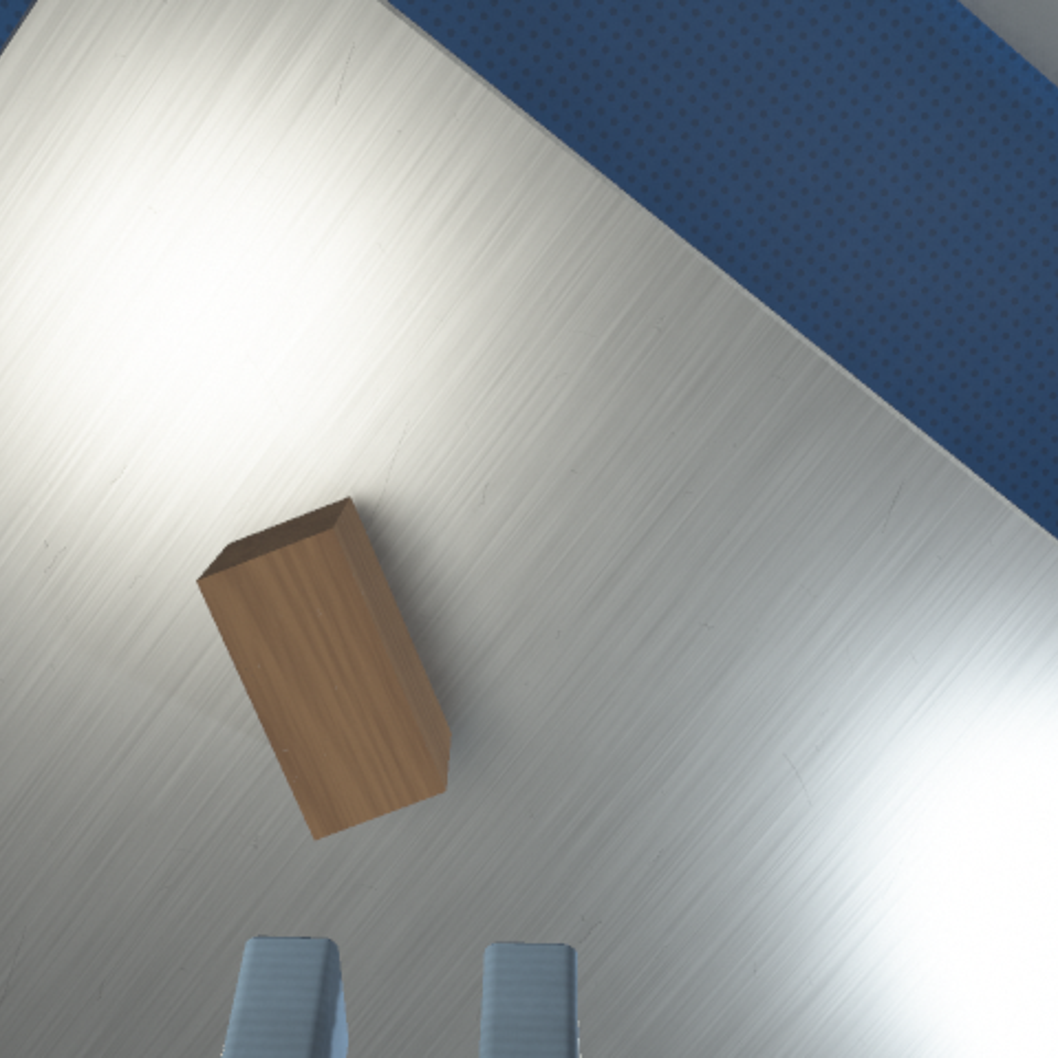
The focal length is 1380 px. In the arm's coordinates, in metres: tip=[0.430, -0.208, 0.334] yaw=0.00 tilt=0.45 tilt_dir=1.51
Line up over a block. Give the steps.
Block: pixel (329, 668)
Where the gripper would land: (472, 448)
Gap right in the image ≈ -0.042 m
Gap up in the image ≈ -0.061 m
Image right, in the arm's axes = (cos(yaw), sin(yaw)) = (cos(0.00), sin(0.00)) = (1.000, 0.000)
Image up, in the arm's axes = (-sin(yaw), cos(yaw)) = (0.000, 1.000)
Move = gap right × image right + gap up × image up = -0.042 × (1.000, 0.000) + (-0.061) × (0.000, 1.000) = (-0.042, -0.061) m
Target = tip + move = (0.430, -0.208) + (-0.042, -0.061) = (0.388, -0.269) m
Length of the move = √((-0.042)² + (-0.061)²) = 0.074 m
Already lined up (within 0.02 m)? 0.074 ≥ 0.02, so no
